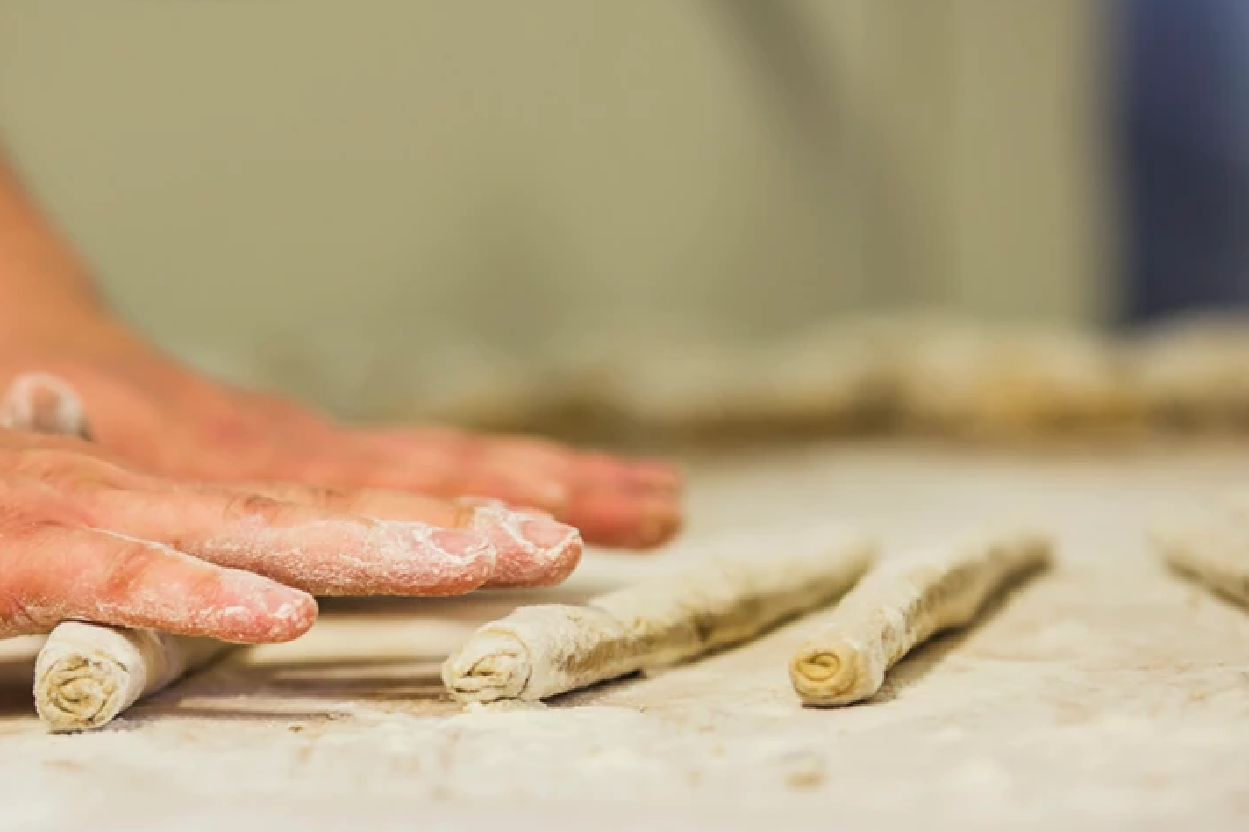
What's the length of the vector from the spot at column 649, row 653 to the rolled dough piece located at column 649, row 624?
7 mm

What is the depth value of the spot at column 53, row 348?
720 mm

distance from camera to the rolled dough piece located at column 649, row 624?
569 mm

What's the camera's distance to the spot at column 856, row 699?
536 mm

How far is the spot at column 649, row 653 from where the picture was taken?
572 mm

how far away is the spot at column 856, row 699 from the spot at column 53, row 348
275 mm

